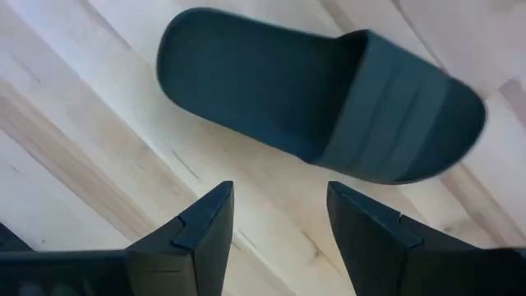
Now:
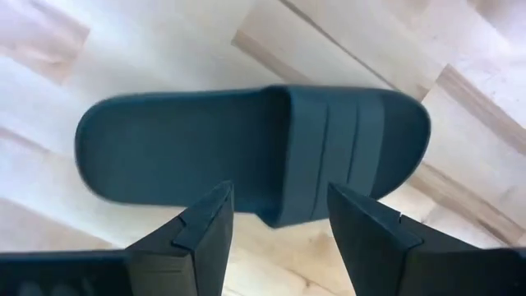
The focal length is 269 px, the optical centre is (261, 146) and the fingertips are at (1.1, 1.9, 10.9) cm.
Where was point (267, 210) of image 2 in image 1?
[310, 153]
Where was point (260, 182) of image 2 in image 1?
[310, 128]
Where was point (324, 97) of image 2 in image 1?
[397, 57]
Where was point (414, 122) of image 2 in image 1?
[471, 113]
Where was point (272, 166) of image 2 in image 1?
[326, 115]
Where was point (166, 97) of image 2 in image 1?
[254, 22]
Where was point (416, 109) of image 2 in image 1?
[478, 105]
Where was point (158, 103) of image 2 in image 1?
[246, 25]
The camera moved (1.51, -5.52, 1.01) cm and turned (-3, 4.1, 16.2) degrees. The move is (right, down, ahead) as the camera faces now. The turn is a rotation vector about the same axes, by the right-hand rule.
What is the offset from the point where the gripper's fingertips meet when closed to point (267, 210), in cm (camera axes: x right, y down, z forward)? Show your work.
Same point in image 1: (310, 153)
Lens distortion: small
With the camera's turn undone = (310, 153) rotated by (3, -4.1, -16.2) degrees = (289, 128)
Parallax in y = 128 − 210 = -82 px
Pixels from centre = 128 − 146 = -18 px
Depth = (focal length × move down − pixels from centre × move ahead) ÷ parallax = (269 × (-5.52) − (-18) × 1.01) ÷ (-82) = (-1484.88 − (-18.18)) ÷ (-82) = -1466.7 ÷ (-82) = 17.9 cm
Right of the camera = (x − centre x) × depth ÷ focal length = (267 − 261) × 17.9 ÷ 269 = 0.4 cm
Down from the camera = (y − centre y) × depth ÷ focal length = (210 − 146) × 17.9 ÷ 269 = 4.3 cm
From the fingertips = (right, down, depth) − fingertips = (0.4, 4.3, 17.9) − (1.1, 1.9, 10.9) = (-0.7, 2.4, 7.0) cm
If I closed now, would that point be between the fingertips? no
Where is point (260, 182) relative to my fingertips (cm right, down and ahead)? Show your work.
Same point in image 1: (310, 128)
Lens distortion: small
With the camera's turn undone = (310, 128) rotated by (3, -4.1, -16.2) degrees = (282, 104)
Parallax in y = 104 − 182 = -78 px
Pixels from centre = 104 − 146 = -42 px
Depth = (focal length × move down − pixels from centre × move ahead) ÷ parallax = (269 × (-5.52) − (-42) × 1.01) ÷ (-78) = (-1484.88 − (-42.42)) ÷ (-78) = -1442.46 ÷ (-78) = 18.5 cm
Right of the camera = (x − centre x) × depth ÷ focal length = (260 − 261) × 18.5 ÷ 269 = -0.1 cm
Down from the camera = (y − centre y) × depth ÷ focal length = (182 − 146) × 18.5 ÷ 269 = 2.5 cm
From the fingertips = (right, down, depth) − fingertips = (-0.1, 2.5, 18.5) − (1.1, 1.9, 10.9) = (-1.2, 0.6, 7.6) cm
If I closed now, would that point be between the fingertips? no
